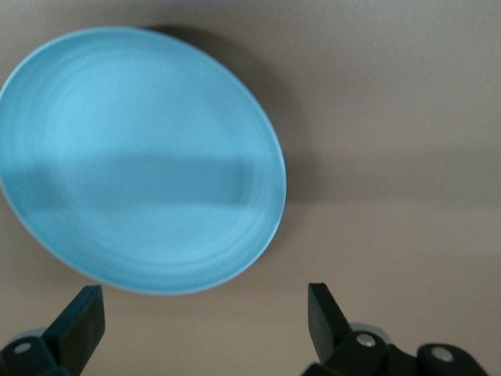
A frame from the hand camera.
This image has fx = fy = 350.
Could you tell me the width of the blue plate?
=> 19.8 centimeters.
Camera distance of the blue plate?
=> 24.6 centimeters.
